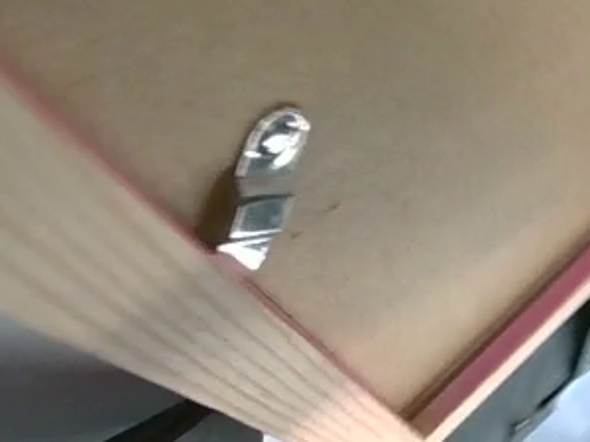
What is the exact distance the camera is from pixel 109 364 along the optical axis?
0.418 feet

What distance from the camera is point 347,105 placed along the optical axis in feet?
0.373

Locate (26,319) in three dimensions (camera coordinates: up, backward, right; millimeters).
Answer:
(-11, -103, -30)

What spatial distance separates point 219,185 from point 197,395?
43 millimetres

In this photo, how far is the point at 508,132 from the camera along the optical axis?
0.146 metres

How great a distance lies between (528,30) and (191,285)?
0.063 meters

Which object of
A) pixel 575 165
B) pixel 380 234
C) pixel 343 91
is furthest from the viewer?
pixel 575 165

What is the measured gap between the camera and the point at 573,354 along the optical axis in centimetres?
33.3

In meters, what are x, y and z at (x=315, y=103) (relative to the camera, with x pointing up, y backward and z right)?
(0.015, -0.110, 0.003)

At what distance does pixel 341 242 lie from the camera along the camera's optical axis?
136mm

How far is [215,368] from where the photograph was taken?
13.6 centimetres

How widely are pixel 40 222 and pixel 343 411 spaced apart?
0.335 feet

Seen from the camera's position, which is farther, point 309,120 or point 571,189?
point 571,189

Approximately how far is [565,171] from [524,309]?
5.3 cm

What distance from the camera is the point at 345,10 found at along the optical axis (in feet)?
0.333

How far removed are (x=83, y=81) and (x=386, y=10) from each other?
38 millimetres

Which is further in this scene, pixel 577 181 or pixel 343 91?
pixel 577 181

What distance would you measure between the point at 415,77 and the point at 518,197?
5.7 cm

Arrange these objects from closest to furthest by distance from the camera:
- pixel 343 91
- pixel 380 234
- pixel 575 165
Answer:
pixel 343 91
pixel 380 234
pixel 575 165

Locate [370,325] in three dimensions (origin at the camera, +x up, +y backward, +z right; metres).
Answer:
(-0.021, -0.165, 0.014)

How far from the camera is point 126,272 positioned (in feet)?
0.359

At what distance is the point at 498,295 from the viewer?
0.643 feet
